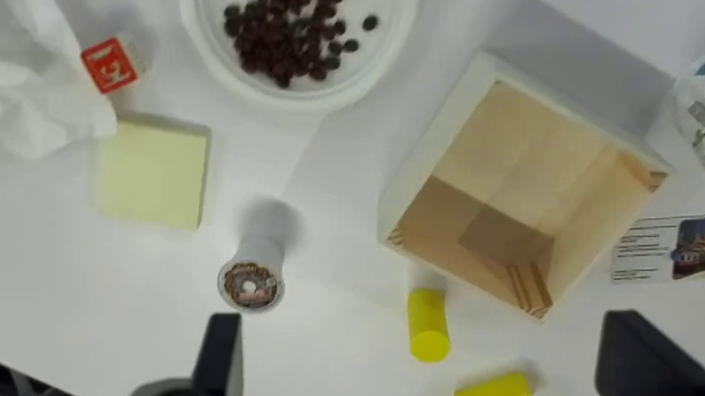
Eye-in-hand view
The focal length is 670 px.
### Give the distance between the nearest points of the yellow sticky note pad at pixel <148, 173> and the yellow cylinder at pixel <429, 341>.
approx. 6.8 inches

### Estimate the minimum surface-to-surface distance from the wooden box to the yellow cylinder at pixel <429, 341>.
approx. 1.5 inches

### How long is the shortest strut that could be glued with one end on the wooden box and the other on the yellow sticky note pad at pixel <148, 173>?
approx. 5.2 inches

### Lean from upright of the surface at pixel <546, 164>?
approx. 88°

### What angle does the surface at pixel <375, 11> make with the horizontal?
approx. 1°

